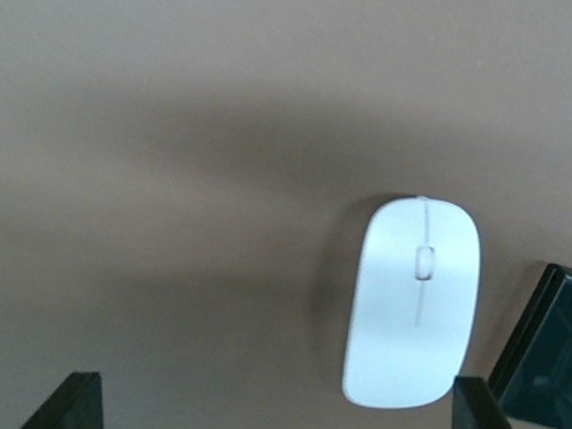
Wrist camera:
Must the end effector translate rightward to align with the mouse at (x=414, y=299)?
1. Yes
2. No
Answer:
1
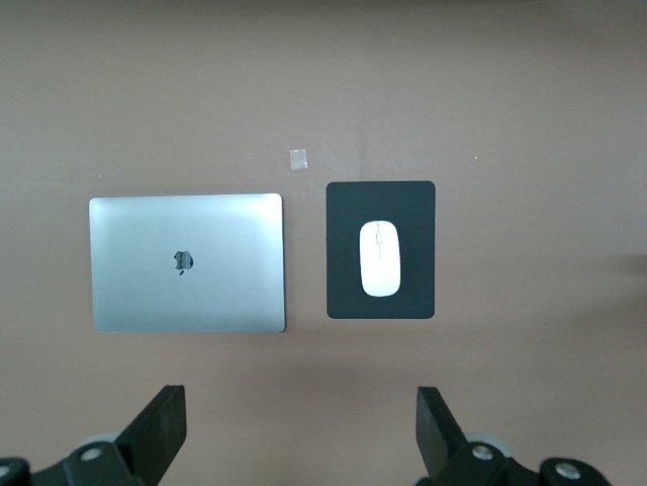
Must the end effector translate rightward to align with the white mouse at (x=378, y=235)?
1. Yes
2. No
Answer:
1
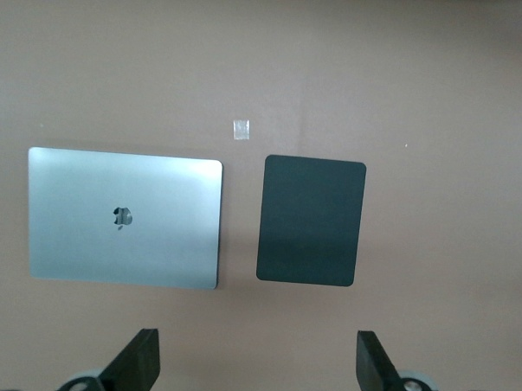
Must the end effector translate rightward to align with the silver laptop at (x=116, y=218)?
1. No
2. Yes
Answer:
1
